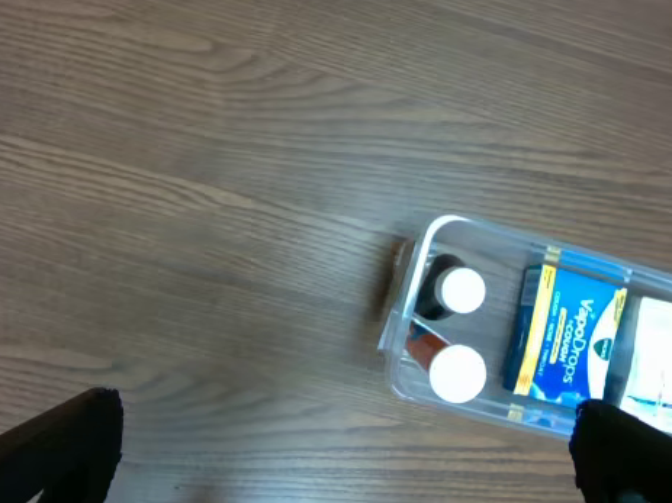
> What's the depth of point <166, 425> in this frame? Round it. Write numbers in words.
Forty centimetres.
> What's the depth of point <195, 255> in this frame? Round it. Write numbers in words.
Forty centimetres.
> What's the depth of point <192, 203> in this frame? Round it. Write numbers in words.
Forty centimetres.
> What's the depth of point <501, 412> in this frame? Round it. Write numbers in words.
Forty-one centimetres.
